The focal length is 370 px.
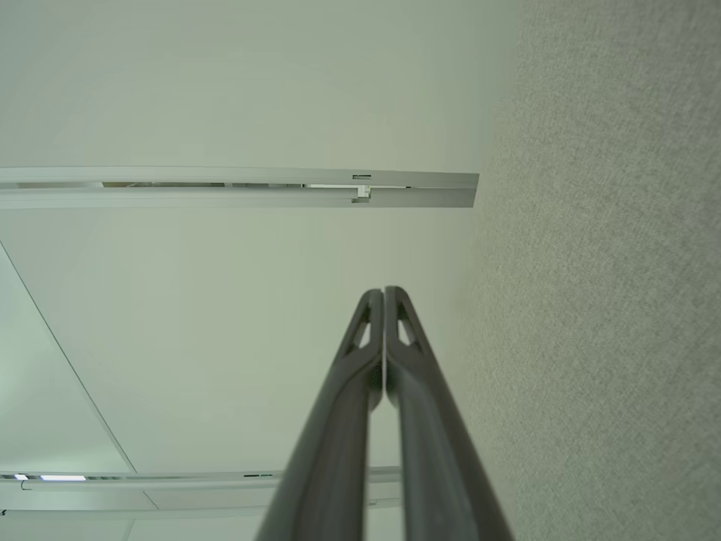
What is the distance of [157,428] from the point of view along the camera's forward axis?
1.166 metres

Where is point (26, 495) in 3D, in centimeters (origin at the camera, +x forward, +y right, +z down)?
(132.6, -122.4, 82.5)

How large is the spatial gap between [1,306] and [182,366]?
1.489 feet

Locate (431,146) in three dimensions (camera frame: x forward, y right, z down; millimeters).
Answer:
(687, 133, -230)

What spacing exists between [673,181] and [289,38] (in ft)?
1.985

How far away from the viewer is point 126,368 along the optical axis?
1015mm

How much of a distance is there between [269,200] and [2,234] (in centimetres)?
59.1

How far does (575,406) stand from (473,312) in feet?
0.599

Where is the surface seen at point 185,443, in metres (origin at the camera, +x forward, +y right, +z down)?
(1.211, -0.566, 0.563)

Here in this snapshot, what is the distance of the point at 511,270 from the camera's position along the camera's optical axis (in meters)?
0.294

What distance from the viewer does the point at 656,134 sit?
154mm

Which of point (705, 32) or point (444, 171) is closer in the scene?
point (705, 32)

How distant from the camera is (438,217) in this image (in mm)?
781

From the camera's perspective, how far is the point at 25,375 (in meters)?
1.037

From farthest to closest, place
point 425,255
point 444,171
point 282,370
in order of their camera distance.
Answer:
1. point 282,370
2. point 425,255
3. point 444,171

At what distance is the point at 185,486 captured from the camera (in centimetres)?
136.5

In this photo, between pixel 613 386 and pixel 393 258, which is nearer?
pixel 613 386

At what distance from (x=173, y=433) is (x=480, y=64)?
1303 millimetres

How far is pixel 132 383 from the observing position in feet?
3.445

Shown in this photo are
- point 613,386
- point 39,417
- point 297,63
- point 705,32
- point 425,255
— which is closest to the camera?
point 705,32

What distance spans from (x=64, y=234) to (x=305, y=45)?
64.3cm

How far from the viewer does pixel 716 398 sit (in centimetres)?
13.0

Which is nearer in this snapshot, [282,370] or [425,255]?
[425,255]
